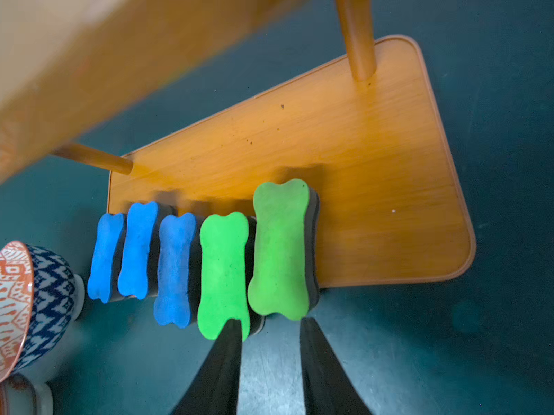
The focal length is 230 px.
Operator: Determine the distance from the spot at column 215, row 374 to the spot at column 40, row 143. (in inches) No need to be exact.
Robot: 5 inches
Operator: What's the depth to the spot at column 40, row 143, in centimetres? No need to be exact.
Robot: 11 centimetres
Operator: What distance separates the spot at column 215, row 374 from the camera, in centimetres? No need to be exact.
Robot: 6 centimetres
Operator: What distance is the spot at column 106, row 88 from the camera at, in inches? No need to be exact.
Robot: 4 inches
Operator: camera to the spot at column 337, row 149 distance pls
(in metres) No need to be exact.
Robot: 0.16 metres
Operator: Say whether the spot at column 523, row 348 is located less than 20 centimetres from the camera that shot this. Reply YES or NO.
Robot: YES
